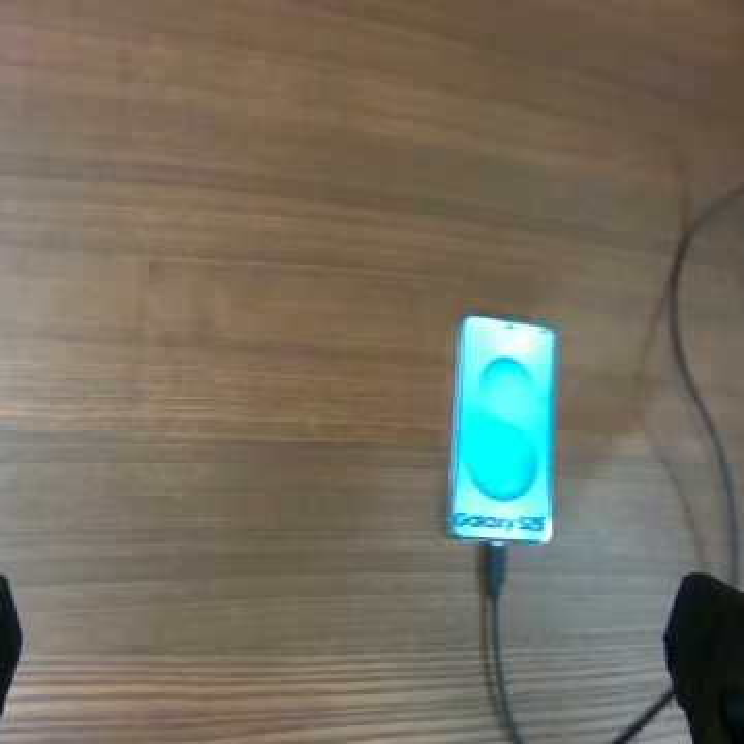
Tell me the distance from the viewpoint to the phone. A rough figure will do. -> ~43 cm
How long is the phone please? A rough figure will do. -> ~14 cm
